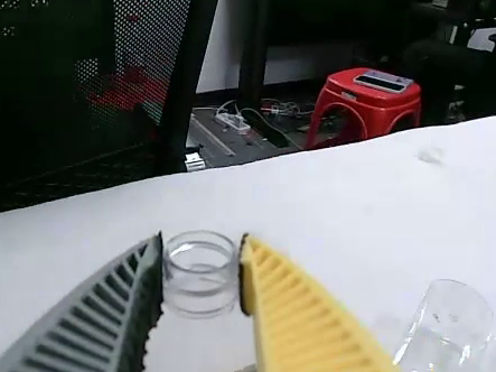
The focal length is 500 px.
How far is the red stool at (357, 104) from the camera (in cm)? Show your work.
Actual size ~ 33.3 cm
Edge pixels: (313, 112), (419, 93)
Size in pixels = sqrt((419 - 313)**2 + (112 - 93)**2) = 108 px
Distance from the camera = focal length * actual size / size in pixels = 500 * 33.3 / 108 = 154.2 cm
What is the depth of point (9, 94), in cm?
49.9
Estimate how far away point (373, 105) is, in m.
1.49
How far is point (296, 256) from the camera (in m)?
0.36
